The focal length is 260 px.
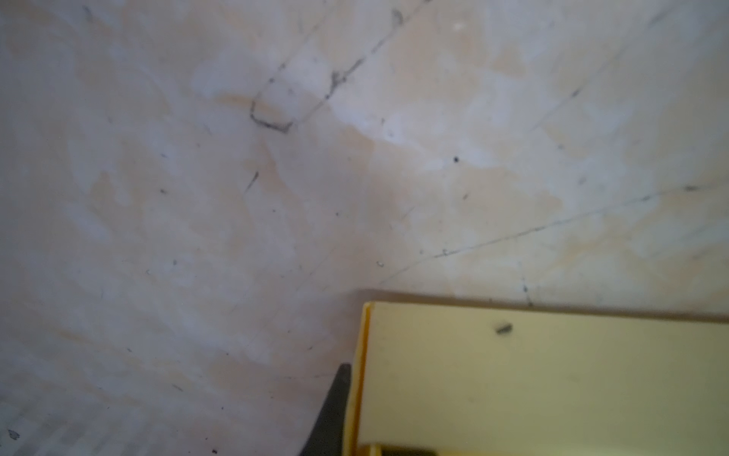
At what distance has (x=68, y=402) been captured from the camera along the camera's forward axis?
0.18 metres

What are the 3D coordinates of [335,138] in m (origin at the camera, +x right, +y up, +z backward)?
(-0.010, 0.022, -0.071)

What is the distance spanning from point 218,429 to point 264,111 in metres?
0.21

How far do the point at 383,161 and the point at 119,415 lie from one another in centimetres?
25.6

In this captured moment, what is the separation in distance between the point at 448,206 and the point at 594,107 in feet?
0.13

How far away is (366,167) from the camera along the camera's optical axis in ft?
0.24

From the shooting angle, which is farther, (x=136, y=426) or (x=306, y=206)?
(x=136, y=426)

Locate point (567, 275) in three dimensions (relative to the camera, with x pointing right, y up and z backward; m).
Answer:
(0.066, -0.016, -0.085)

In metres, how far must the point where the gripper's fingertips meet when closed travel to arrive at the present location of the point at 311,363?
0.04

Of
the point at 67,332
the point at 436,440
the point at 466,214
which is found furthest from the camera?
the point at 67,332

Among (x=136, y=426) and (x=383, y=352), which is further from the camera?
(x=136, y=426)

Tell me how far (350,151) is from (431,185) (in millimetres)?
25

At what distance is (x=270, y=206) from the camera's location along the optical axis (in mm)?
84

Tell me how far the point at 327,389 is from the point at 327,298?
2.55 inches

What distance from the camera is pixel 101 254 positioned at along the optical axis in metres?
0.10

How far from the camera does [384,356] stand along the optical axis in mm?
73

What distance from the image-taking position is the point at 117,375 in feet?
0.50

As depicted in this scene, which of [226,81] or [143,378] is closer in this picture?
[226,81]

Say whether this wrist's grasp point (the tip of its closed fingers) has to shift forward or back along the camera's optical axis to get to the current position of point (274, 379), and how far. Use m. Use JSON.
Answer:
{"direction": "forward", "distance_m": 0.043}

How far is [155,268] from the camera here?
4.11 inches

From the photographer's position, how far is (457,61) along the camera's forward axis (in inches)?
2.35

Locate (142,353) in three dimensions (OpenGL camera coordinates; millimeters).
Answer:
(-122, -64, -138)

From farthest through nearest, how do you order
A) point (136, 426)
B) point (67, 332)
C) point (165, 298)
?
point (136, 426) → point (67, 332) → point (165, 298)

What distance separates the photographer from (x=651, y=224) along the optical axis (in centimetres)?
7.4

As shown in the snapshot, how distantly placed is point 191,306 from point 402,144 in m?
0.11

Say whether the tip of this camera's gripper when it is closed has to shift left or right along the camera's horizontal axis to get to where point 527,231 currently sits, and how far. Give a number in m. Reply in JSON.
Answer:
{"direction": "right", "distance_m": 0.049}

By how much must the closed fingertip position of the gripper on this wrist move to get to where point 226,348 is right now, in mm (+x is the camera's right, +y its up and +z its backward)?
(-70, -6, -33)
